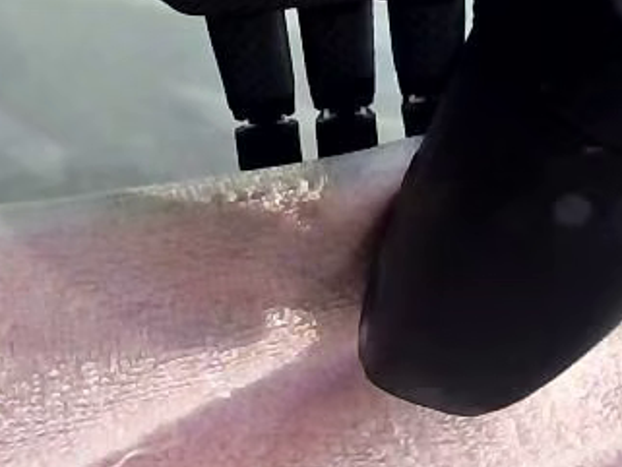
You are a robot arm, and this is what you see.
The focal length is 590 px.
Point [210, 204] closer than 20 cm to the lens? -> yes
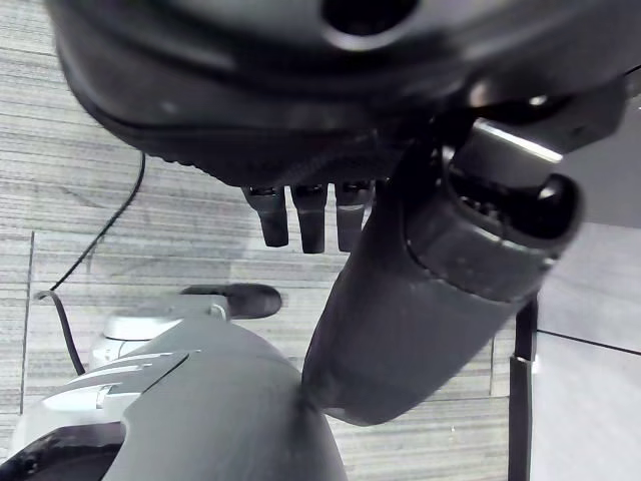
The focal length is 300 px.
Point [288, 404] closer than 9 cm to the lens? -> no
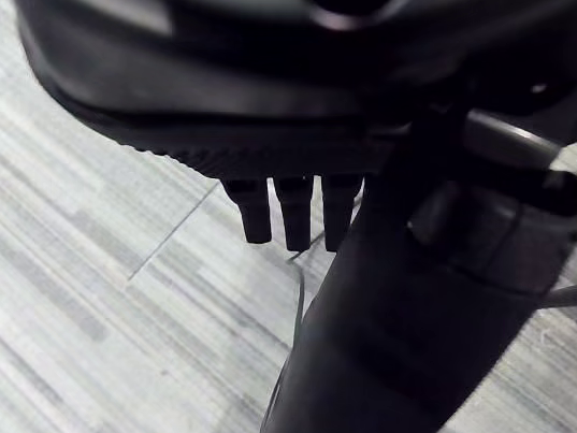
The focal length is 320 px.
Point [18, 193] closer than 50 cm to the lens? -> no
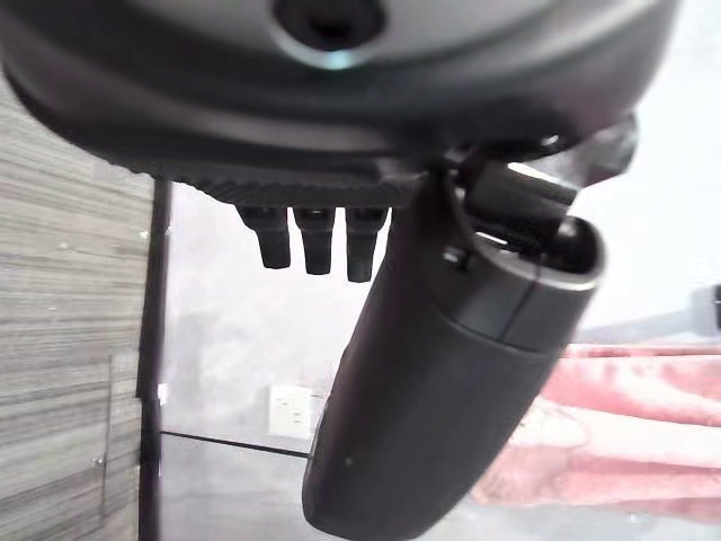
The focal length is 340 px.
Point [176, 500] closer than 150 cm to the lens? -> yes
